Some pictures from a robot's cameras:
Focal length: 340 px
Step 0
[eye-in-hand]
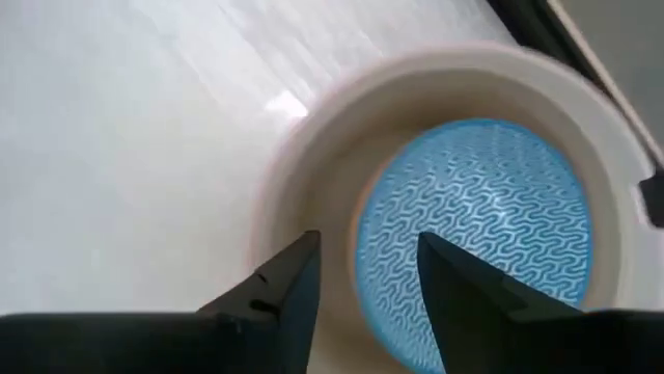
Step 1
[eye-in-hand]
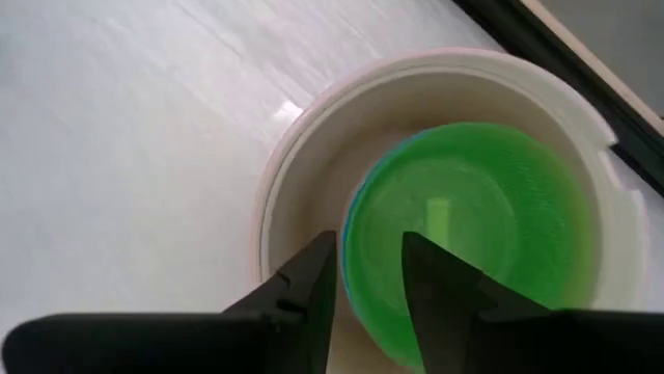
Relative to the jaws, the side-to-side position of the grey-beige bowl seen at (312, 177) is two centimetres to the left.
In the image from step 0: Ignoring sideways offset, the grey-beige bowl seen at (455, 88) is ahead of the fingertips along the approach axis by eight centimetres.
